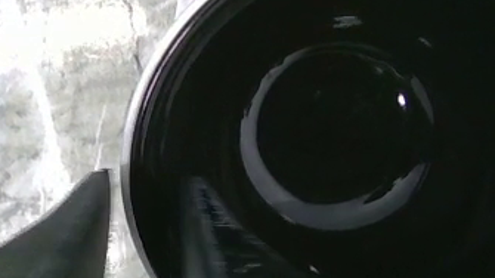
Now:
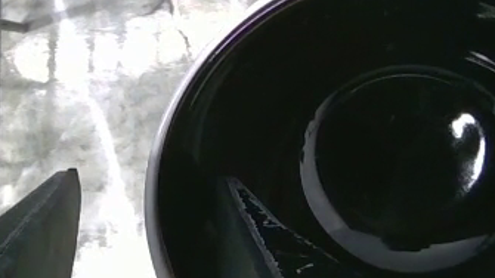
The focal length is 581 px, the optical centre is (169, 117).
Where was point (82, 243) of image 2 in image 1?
[14, 211]
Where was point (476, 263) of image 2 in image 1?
[394, 217]
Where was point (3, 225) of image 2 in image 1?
on the gripper
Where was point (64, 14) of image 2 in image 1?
out of view
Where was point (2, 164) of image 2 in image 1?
out of view
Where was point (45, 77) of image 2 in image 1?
out of view
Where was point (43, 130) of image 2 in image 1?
out of view
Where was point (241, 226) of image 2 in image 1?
on the gripper
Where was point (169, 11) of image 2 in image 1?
out of view
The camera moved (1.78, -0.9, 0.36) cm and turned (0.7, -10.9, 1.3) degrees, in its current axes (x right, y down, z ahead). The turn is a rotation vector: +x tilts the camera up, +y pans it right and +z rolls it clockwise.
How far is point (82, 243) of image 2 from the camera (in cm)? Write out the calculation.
Match in image 1: (14, 211)
Lens distortion: small
With the camera's turn undone = (14, 211) rotated by (-0.7, 10.9, -1.3) degrees = (130, 217)
Parallax in x = 130 - 82 = 48 px
Pixels from centre = 130 - 169 = -39 px
Depth = (focal length × move right - pixels from centre × move ahead) / parallax = (581 × 1.78 - (-39) × 0.36) / 48 = (1034.18 - (-14.04)) / 48 = 1048.22 / 48 = 21.8 cm
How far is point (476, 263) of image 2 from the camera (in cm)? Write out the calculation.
Match in image 1: (394, 217)
Lens distortion: small
With the camera's turn undone = (394, 217) rotated by (-0.7, 10.9, -1.3) degrees = (536, 228)
Parallax in x = 536 - 476 = 60 px
Pixels from centre = 536 - 169 = 367 px
Depth = (focal length × move right - pixels from centre × move ahead) / parallax = (581 × 1.78 - 367 × 0.36) / 60 = (1034.18 - 132.12) / 60 = 902.06 / 60 = 15.0 cm
